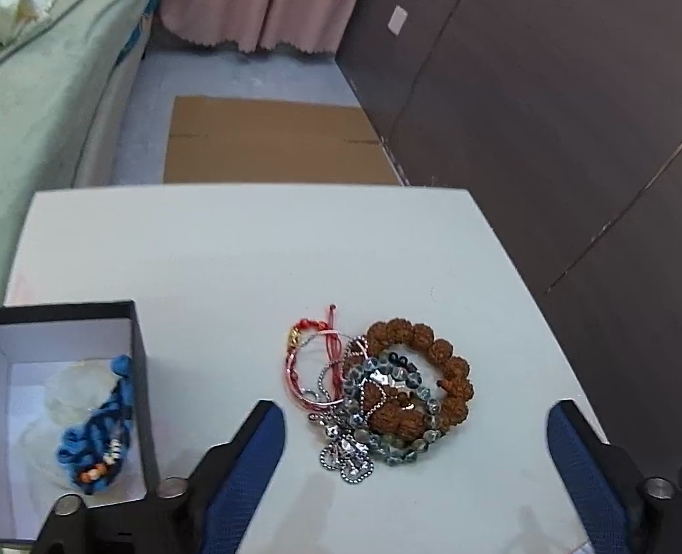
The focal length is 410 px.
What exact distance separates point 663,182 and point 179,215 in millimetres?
662

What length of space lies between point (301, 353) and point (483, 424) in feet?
0.447

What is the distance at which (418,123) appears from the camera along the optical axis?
1.105 m

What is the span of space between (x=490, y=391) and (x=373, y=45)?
1.414 m

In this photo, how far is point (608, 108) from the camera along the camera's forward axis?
0.555 m

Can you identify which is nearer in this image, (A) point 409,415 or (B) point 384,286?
(A) point 409,415

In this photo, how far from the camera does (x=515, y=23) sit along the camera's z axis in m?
0.726

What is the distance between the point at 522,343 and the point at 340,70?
5.264ft

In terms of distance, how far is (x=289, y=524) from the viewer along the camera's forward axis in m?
0.192

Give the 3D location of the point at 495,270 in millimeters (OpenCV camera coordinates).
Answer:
(146, -7, 363)

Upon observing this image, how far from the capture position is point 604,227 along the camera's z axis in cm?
59.4

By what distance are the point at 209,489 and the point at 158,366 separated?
0.181m

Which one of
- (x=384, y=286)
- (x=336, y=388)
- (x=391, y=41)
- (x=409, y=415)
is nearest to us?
(x=409, y=415)

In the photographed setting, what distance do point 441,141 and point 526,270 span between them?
1.443 feet

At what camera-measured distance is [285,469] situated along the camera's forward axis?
0.213 m

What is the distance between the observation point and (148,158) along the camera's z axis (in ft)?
3.219

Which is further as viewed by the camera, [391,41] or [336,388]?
[391,41]

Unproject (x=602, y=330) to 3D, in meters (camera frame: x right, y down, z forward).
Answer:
(0.460, 0.094, 0.604)

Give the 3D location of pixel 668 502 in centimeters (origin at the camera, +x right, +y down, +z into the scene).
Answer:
(6.3, 4.5, 5.1)

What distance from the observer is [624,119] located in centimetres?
52.9

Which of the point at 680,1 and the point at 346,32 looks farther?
the point at 346,32

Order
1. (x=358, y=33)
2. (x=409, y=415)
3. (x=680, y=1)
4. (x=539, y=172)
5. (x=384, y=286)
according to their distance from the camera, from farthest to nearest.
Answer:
(x=358, y=33), (x=539, y=172), (x=680, y=1), (x=384, y=286), (x=409, y=415)

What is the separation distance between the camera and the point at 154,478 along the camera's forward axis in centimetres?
16.3
